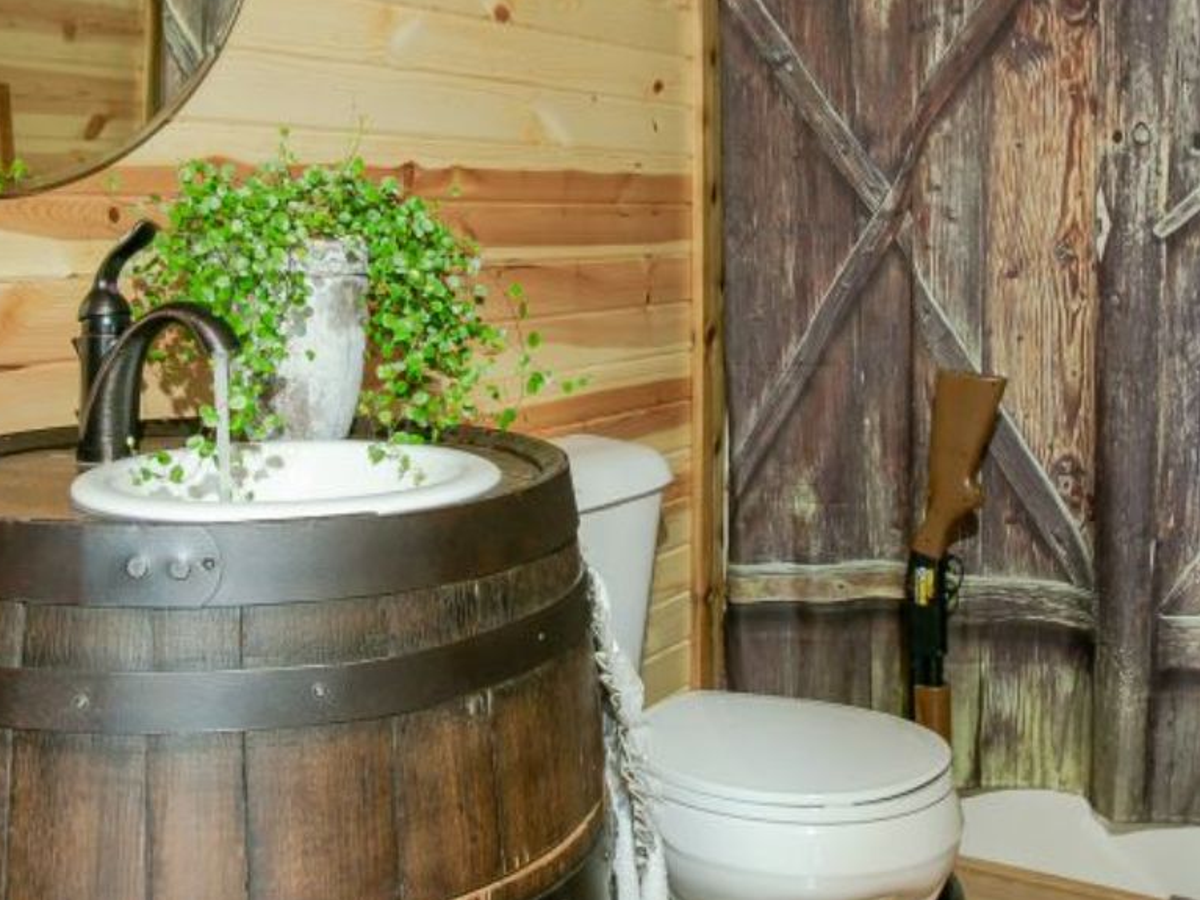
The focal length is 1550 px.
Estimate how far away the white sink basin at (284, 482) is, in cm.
122.5
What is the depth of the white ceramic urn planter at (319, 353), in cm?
144.7
